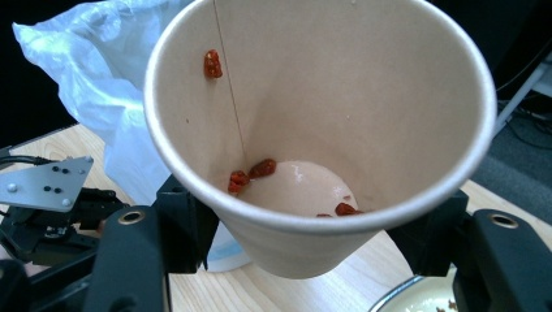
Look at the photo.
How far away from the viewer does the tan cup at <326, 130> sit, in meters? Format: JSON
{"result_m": 0.128}
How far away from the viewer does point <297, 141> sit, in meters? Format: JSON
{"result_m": 0.143}
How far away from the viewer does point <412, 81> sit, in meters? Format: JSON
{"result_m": 0.081}
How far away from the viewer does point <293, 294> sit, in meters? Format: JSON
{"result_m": 0.310}
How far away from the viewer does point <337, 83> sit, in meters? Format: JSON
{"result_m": 0.102}
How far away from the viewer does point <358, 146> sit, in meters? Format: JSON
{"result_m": 0.116}
